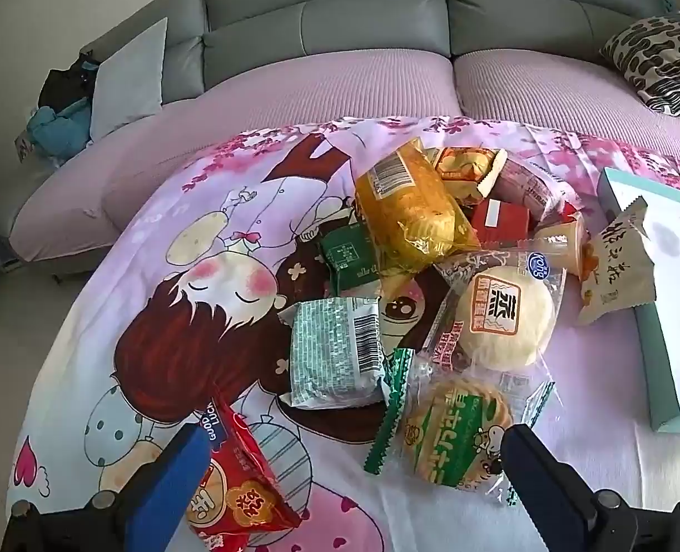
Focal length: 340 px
[request] Could you estimate how far the spot at column 317, row 499 is from the camera (centimetres)? Roughly is fine.
[reply] 14 centimetres
[request] Along the optical axis, what's the offset from the spot at column 327, row 521 to the spot at column 133, row 108 (centimetres)? Roughly is fine.
[reply] 79 centimetres
[request] Estimate the distance from the camera to the spot at column 506, row 213. (in centimetres) Roughly is fine.
[reply] 22 centimetres
[request] distance camera the spot at column 501, row 298
(in centimetres) Roughly is fine.
[reply] 15 centimetres
[request] How far away does the spot at column 428, row 55 sit from the point where this was shot (centimetres)? Roughly is fine.
[reply] 74 centimetres
[request] Need depth of the spot at column 208, row 202 from the camera. (in centimetres) Roughly is fine.
[reply] 33 centimetres
